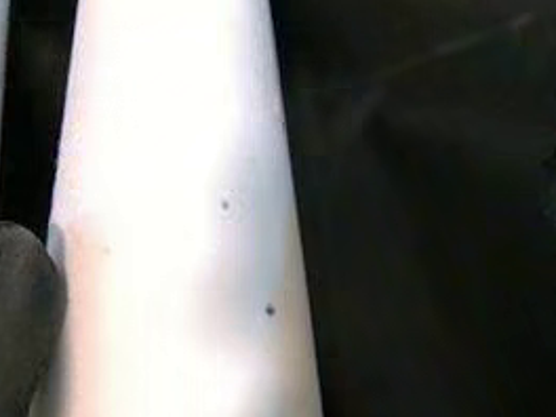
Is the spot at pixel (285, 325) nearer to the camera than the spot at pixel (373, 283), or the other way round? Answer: spot at pixel (285, 325)
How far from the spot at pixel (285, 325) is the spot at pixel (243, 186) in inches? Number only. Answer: 0.8
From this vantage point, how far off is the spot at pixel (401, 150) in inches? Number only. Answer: 5.7
